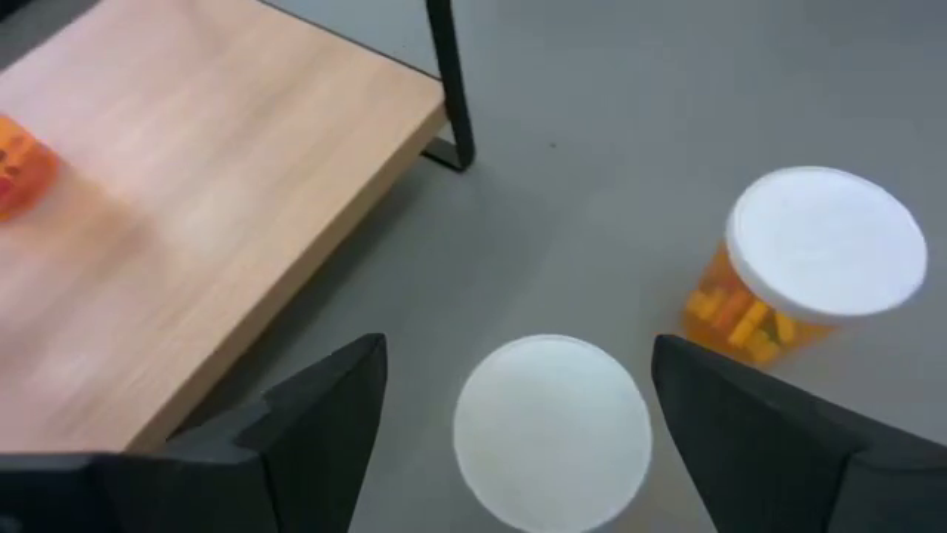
Query: Describe the move, relative to the hand, that would put the fingertips at the white cap located at (826, 246). Reply in plain English.
Result: Move the gripper 74 mm right, 22 mm up and 14 mm forward.
Query: Before approaching the orange bottle located at (27, 160), how far must I move horizontally and vertically to be lined up? Reply in plain English.
Result: 179 mm left and 33 mm up, then it's aligned.
Query: 180 mm forward along the gripper axis — would that still leave it short of the orange bottle located at (27, 160)?
Result: No
